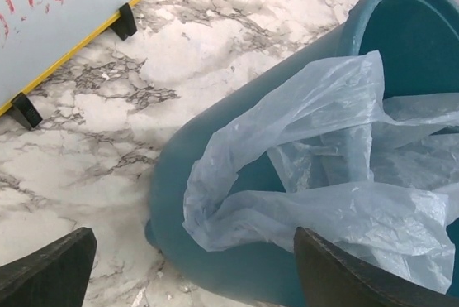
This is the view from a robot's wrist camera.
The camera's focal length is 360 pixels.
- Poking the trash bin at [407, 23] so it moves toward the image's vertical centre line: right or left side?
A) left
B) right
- B)
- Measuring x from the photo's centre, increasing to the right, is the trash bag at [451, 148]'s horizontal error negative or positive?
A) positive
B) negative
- A)
